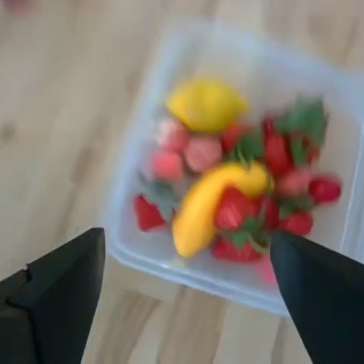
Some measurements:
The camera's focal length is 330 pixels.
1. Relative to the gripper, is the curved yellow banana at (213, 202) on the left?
Nope
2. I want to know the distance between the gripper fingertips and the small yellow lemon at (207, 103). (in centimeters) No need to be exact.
16
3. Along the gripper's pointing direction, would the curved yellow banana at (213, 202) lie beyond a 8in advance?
Nope
